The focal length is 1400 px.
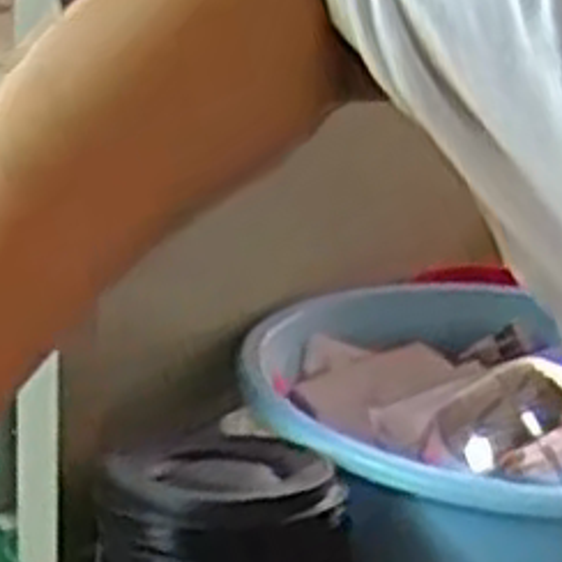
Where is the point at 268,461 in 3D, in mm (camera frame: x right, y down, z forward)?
(-8, 107, 821)

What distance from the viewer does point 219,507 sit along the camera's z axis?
0.738 meters

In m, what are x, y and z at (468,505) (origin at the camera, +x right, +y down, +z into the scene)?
(0.110, 0.132, 0.811)

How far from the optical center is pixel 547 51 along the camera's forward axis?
36.6 cm

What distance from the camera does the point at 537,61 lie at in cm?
36.9

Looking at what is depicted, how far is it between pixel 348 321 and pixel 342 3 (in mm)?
685

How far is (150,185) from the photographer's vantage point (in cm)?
38.4

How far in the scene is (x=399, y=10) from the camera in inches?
15.65

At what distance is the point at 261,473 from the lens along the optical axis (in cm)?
80.3

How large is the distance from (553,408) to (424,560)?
13.5cm

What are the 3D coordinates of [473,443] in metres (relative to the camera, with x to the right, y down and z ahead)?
(0.122, 0.103, 0.875)

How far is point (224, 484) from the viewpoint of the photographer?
0.770m

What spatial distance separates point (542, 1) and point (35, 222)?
14.2 cm

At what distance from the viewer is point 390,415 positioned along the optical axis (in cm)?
101.1

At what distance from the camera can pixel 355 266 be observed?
3.877ft
